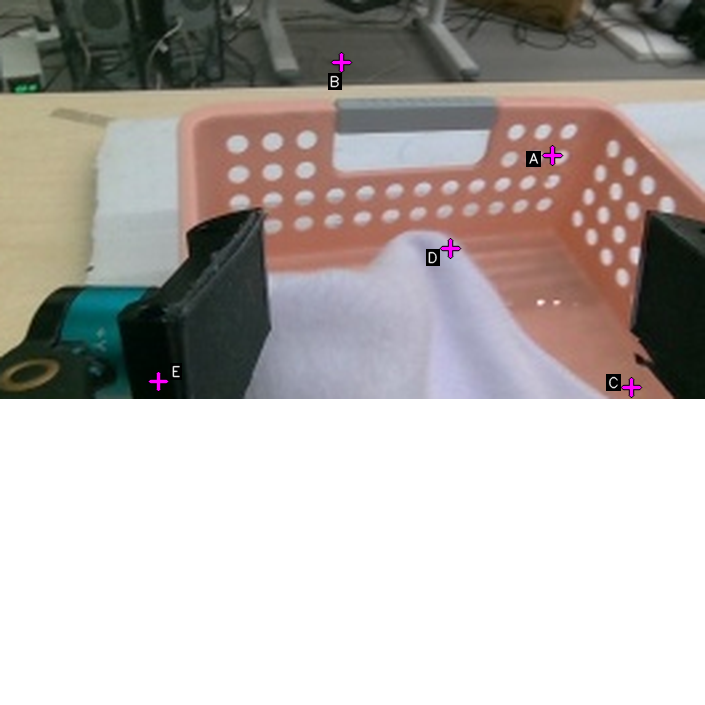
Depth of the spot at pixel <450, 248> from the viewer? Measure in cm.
24.6 cm.
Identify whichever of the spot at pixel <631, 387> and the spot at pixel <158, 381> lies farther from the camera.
The spot at pixel <631, 387>.
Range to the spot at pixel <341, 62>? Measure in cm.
188.3 cm.
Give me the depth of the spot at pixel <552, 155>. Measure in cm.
29.9 cm.
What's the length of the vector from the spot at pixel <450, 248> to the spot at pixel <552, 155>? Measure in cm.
9.4 cm.
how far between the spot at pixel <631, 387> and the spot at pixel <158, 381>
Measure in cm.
24.6 cm.
